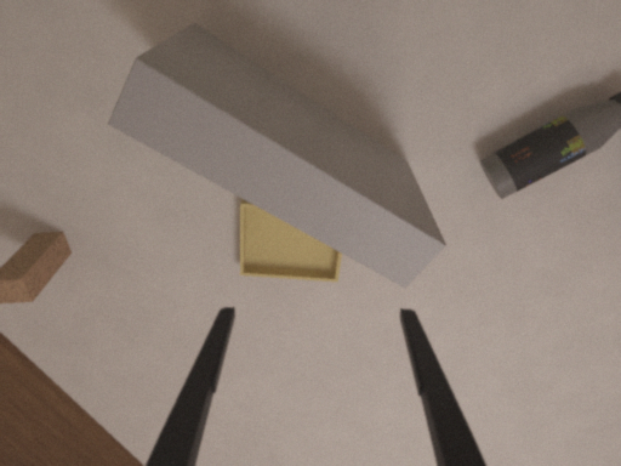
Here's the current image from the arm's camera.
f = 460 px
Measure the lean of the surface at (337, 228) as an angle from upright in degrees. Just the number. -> 90
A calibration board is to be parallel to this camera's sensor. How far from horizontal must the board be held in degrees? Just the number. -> 31
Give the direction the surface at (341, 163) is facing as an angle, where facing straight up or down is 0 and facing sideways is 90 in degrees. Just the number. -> 90
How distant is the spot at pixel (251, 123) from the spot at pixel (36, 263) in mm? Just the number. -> 306
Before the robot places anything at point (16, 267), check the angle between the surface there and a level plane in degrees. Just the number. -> 90
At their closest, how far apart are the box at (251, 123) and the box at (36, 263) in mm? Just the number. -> 227
